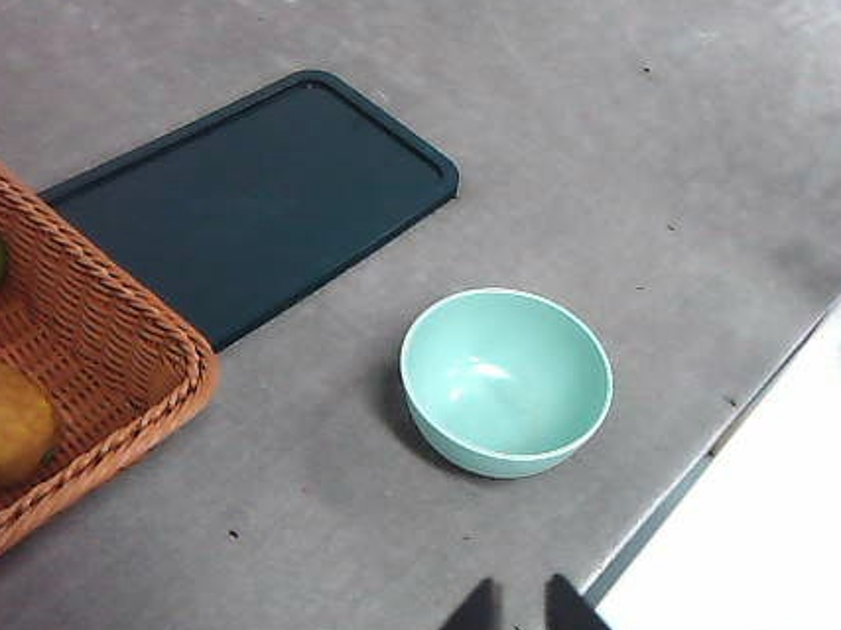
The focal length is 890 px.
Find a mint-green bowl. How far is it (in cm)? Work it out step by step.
Position in the image: (507, 382)
Endpoints: (410, 412), (603, 348)
Apparent size = sqrt((603 - 410)**2 + (412 - 348)**2) = 203 px
Physical size ~ 12.3 cm
Distance from the camera = focal length * physical size / apparent size = 890 * 12.3 / 203 = 53.9 cm
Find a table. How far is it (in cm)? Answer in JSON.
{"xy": [708, 132], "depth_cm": 76.3}
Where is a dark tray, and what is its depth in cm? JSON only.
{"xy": [255, 201], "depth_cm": 60.4}
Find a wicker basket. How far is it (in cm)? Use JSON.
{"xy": [65, 339], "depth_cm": 49.9}
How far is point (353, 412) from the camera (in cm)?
52.7
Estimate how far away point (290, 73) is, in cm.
69.6
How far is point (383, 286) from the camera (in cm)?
58.9
